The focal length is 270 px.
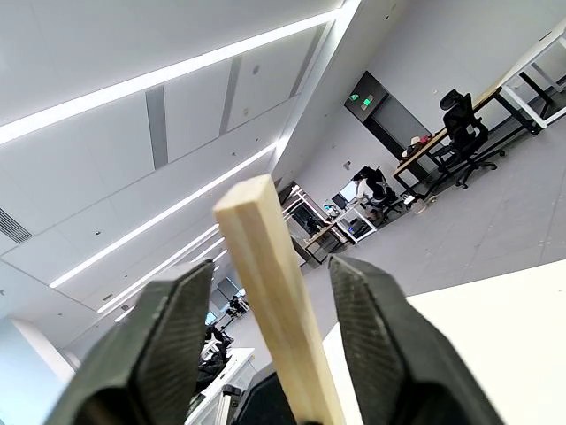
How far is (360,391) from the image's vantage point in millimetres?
75

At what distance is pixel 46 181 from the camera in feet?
6.793

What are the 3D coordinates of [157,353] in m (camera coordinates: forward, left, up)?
(0.060, 0.027, -0.026)

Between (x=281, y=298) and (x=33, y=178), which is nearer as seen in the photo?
(x=281, y=298)

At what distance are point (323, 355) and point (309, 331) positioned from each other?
0.020m

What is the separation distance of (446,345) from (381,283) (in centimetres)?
1.9

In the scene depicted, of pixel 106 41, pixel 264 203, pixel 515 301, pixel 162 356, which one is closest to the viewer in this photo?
pixel 162 356

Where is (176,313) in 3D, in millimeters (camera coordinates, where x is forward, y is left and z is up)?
(69, 26, -20)

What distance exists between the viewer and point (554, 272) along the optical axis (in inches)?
15.11

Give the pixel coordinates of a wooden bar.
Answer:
[242,207]

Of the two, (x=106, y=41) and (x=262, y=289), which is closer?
(x=262, y=289)

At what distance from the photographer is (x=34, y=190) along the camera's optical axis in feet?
6.751

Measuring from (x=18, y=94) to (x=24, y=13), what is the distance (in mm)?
441

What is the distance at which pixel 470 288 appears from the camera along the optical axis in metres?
0.503

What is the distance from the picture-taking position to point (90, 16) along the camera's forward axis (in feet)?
4.843

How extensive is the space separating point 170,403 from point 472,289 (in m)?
0.582

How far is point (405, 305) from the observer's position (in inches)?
2.55

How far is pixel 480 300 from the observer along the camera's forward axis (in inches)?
18.11
